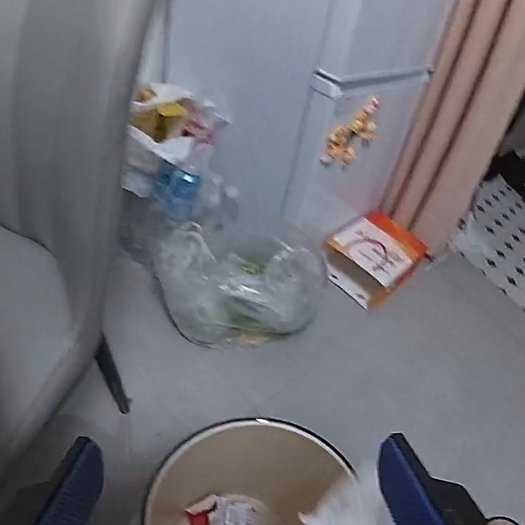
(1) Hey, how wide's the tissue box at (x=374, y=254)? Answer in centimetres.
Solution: Something like 22.4 cm.
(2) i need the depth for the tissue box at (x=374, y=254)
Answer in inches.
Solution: It's 45.9 in away.
